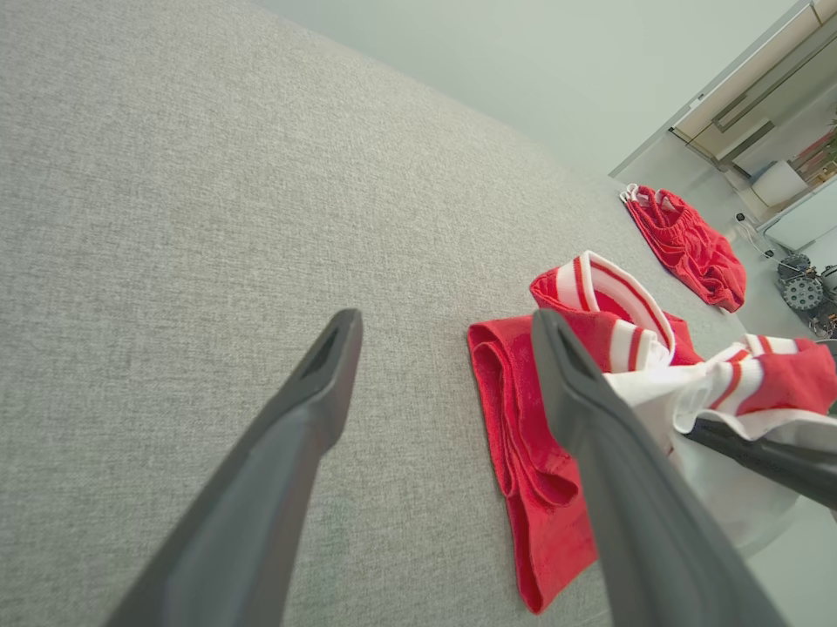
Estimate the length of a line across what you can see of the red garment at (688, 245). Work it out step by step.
Actual size ≈ 18.5 cm
Edges: (632, 193), (744, 297)
Size in pixels = √((744 − 632)² + (297 − 193)²) = 153 px
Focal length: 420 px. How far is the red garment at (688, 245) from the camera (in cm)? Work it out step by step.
Depth = focal length × actual size ÷ size in pixels = 420 × 18.5 ÷ 153 = 50.8 cm
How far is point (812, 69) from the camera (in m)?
3.13
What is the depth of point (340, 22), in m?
0.63
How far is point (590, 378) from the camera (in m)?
0.08
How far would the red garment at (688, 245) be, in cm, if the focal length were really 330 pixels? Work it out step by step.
Depth = focal length × actual size ÷ size in pixels = 330 × 18.5 ÷ 153 = 39.9 cm
